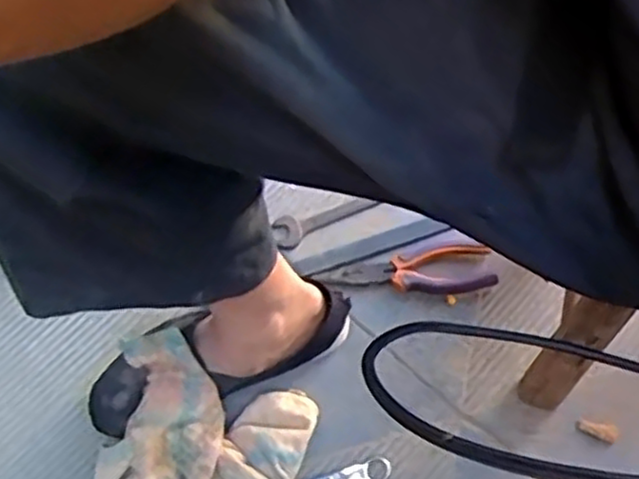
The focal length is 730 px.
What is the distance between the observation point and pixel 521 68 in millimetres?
355

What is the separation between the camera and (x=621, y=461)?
651mm

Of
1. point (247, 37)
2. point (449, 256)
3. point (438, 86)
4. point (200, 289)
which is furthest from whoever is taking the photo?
point (449, 256)

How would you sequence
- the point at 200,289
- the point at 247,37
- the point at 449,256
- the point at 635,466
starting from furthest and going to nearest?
1. the point at 449,256
2. the point at 635,466
3. the point at 200,289
4. the point at 247,37

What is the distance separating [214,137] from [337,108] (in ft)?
0.208

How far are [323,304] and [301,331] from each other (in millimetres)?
32

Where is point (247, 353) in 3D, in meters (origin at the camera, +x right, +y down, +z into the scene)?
(-0.062, 0.100, 0.640)

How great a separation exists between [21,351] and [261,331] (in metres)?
0.291

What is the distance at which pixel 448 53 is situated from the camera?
346mm

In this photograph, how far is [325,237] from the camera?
77.2cm

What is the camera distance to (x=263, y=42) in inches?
12.42

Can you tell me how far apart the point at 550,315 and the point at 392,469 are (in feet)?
0.718

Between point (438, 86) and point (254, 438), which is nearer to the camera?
point (438, 86)

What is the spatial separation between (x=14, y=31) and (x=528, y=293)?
606 mm

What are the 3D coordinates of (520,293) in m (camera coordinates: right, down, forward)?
(0.204, 0.055, 0.723)

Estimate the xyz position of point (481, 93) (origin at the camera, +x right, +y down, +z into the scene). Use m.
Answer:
(0.080, -0.071, 0.357)

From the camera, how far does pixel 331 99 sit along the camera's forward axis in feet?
1.087

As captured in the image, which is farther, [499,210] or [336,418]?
[336,418]

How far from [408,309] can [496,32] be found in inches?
16.12

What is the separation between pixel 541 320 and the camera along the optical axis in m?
0.711

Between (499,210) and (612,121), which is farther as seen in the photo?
(499,210)

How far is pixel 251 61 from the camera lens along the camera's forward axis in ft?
1.035

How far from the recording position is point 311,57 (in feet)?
1.064
